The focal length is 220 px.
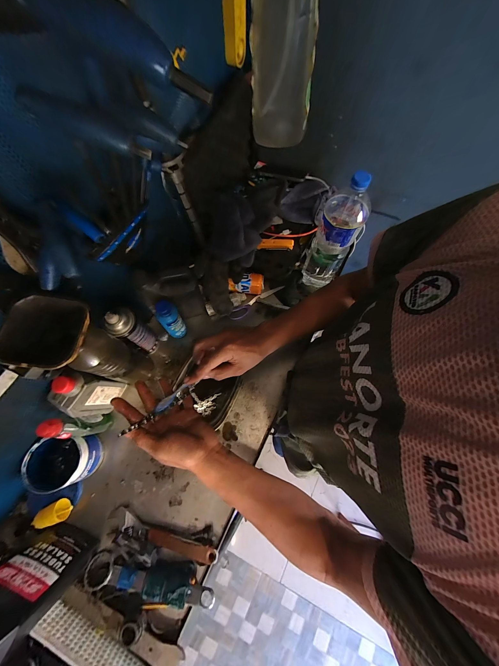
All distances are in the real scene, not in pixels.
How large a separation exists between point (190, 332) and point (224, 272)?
0.617 ft

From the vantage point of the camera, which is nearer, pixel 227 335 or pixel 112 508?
pixel 227 335

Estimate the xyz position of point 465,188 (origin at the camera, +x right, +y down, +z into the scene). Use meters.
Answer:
(0.602, -0.401, 0.620)

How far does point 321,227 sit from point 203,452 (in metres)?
0.479

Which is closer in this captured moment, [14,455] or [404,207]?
[14,455]

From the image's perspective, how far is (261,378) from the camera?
1.931 feet

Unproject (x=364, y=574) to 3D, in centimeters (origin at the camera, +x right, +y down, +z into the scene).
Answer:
(12.8, 26.8, 24.5)

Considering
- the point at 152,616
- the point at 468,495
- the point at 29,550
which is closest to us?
the point at 468,495

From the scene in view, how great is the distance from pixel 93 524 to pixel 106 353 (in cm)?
40.7

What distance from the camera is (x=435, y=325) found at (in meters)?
0.194

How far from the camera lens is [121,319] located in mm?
443

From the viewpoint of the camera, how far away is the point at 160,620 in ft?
1.430

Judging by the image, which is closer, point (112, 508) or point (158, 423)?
point (158, 423)

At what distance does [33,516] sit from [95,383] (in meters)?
0.330

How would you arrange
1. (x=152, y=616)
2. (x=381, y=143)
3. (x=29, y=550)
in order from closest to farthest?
(x=29, y=550)
(x=152, y=616)
(x=381, y=143)

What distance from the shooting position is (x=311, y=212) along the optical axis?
637 mm

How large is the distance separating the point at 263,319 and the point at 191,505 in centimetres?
48.0

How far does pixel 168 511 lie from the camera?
1.600ft

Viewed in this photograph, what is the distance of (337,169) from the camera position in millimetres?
729

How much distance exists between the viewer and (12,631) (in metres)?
0.292

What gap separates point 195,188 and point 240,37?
301mm

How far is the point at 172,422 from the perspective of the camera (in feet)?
1.205

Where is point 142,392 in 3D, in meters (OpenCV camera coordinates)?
(-0.183, 0.102, 0.380)
